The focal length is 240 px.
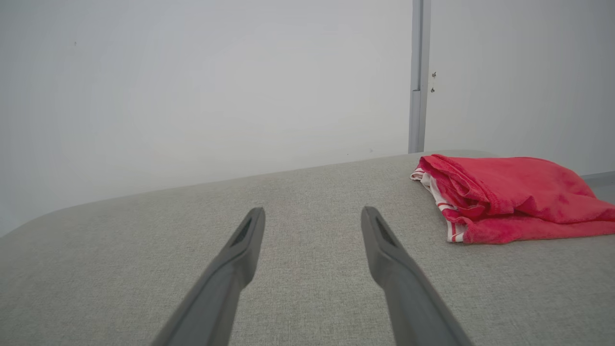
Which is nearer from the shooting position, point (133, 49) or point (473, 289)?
point (473, 289)

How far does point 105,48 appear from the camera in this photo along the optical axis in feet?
1.73

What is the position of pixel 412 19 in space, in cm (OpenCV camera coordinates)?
(25.3, -36.1, 55.1)

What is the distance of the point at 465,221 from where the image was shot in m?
0.23

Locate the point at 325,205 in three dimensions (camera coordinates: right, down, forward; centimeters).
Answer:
(2.8, 4.8, 33.5)

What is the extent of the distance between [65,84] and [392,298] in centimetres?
81.9

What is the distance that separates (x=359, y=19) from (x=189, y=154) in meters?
0.56

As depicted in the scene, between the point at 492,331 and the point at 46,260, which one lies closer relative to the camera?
the point at 492,331

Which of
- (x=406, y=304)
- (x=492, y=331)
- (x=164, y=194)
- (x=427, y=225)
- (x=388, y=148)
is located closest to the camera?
(x=406, y=304)

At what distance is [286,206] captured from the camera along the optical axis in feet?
1.14

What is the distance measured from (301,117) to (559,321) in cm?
57.3

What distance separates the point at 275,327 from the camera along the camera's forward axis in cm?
20.1

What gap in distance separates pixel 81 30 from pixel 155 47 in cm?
16.7

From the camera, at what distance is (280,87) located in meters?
0.60

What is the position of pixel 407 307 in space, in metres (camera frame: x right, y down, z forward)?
(0.028, 0.037, 0.064)

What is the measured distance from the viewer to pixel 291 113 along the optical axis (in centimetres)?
62.7

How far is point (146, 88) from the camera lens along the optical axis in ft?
1.87

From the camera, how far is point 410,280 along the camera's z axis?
7.0 centimetres

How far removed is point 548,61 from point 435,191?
0.71m

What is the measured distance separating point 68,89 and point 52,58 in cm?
7.4

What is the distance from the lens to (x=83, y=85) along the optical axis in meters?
0.56

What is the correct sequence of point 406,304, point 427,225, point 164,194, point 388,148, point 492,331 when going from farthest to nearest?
point 388,148 → point 164,194 → point 427,225 → point 492,331 → point 406,304
